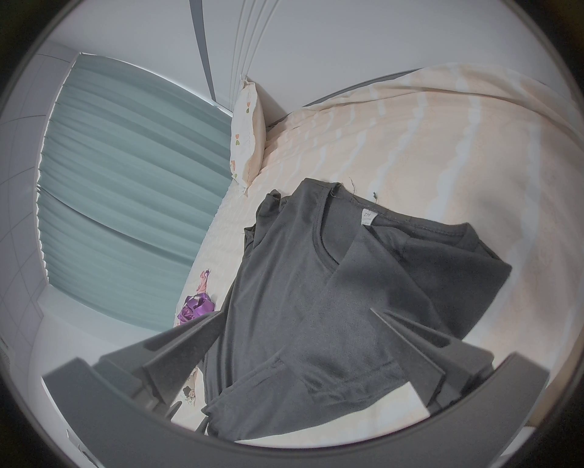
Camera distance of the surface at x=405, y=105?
15.5 centimetres

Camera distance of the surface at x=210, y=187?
141.9 centimetres

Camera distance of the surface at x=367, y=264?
13.6 centimetres

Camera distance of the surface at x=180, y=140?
111.2 centimetres

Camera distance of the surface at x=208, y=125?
117.1 centimetres

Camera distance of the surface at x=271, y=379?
16.1 centimetres

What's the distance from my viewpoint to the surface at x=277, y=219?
27.3 centimetres

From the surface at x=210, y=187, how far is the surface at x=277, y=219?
144.6 centimetres

